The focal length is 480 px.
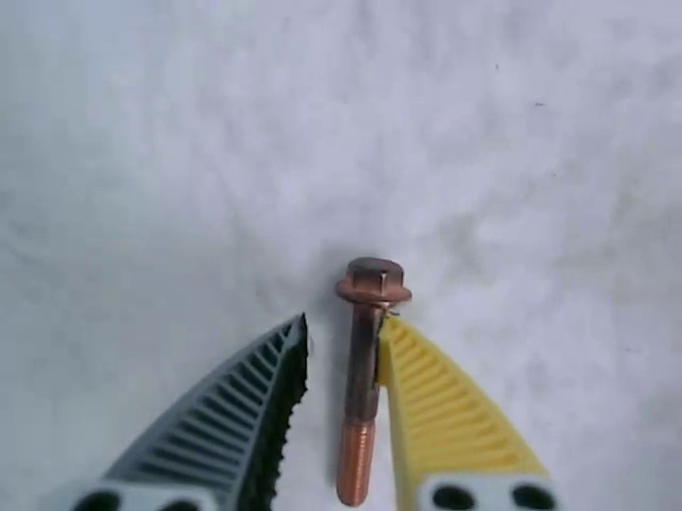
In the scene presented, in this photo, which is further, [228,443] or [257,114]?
[257,114]

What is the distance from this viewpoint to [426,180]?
14.1 centimetres

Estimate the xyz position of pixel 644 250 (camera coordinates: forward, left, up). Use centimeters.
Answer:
(14.5, -9.1, 0.1)

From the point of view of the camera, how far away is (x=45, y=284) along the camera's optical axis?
141 millimetres

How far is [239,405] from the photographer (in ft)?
0.315

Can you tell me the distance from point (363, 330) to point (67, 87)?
107 mm

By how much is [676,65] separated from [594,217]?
0.160 feet

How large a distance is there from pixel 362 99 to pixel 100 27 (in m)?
0.075

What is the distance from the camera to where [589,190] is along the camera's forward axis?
0.142 meters

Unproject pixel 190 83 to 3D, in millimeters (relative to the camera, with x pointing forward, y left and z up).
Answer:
(136, 43, 48)

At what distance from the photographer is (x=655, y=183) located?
0.468 feet

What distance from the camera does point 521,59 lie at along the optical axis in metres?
0.137

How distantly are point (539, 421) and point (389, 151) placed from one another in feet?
0.316

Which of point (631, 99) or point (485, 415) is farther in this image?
point (631, 99)

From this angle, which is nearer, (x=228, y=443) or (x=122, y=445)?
(x=228, y=443)

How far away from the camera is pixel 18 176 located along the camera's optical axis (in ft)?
0.452

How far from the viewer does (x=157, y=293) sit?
143mm

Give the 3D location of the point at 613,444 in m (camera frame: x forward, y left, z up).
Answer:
(0.153, -0.086, -0.060)

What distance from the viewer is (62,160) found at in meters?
0.138

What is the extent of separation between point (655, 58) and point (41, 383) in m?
0.204

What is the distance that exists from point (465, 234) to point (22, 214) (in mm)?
129
